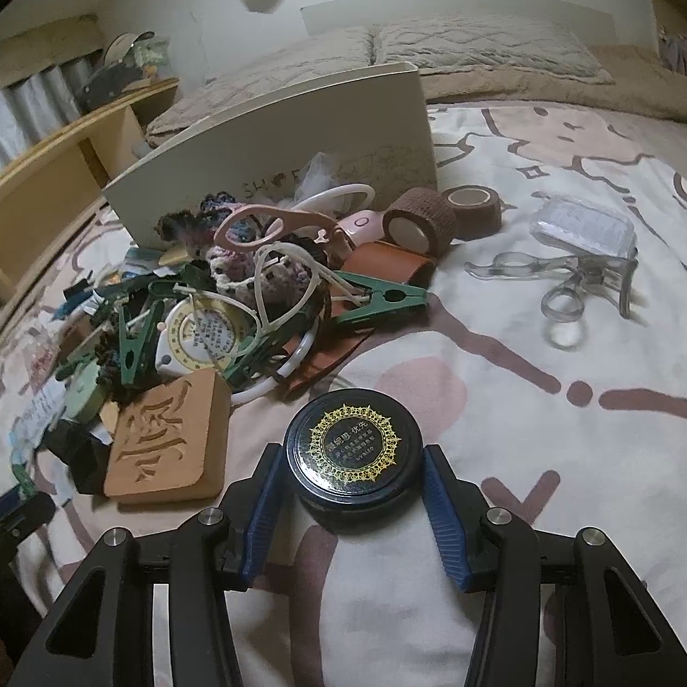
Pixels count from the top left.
When the round black tin and the carved wooden block are compared by camera distance, the farther is the carved wooden block.
In reality, the round black tin is 4.5 cm wide.
The distance separating the carved wooden block seen at (170, 439) and the round black tin seen at (355, 444) is roughly 8.7 cm.
